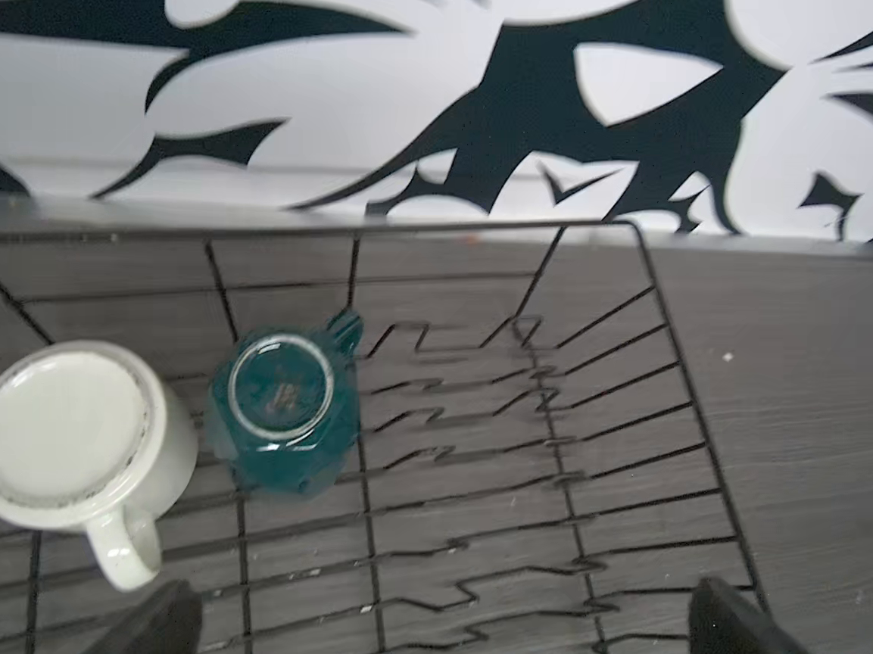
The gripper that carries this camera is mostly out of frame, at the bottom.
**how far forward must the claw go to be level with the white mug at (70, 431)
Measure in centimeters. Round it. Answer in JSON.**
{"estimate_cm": 12}

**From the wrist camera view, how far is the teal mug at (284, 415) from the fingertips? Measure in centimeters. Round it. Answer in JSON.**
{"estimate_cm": 15}

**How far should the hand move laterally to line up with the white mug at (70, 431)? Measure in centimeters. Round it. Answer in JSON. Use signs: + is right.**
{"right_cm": -17}

